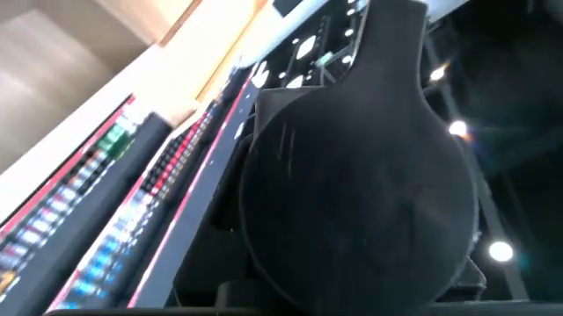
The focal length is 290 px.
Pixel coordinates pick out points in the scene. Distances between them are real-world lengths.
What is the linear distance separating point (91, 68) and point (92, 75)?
16 mm

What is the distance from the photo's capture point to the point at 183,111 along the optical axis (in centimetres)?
86.2

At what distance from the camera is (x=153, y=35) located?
68.5 cm

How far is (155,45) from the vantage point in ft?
2.179

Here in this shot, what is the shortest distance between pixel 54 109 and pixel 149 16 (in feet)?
0.951

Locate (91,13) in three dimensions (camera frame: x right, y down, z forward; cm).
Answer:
(-44.5, -33.4, 66.5)

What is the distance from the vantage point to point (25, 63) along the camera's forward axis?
0.570 metres

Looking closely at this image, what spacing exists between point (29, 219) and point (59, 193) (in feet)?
0.543

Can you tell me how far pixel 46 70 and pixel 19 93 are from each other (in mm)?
78

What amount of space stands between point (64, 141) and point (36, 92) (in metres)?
0.226

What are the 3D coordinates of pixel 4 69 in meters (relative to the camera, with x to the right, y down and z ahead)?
(-0.524, -0.164, 0.539)

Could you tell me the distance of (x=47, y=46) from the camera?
611mm

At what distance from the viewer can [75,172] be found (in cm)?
152.5

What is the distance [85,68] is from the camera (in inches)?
26.01

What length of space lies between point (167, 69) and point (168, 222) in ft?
4.814

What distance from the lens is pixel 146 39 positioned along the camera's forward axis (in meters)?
0.695

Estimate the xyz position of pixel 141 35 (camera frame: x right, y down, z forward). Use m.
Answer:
(-0.339, -0.292, 0.690)

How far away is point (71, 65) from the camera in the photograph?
0.635 meters
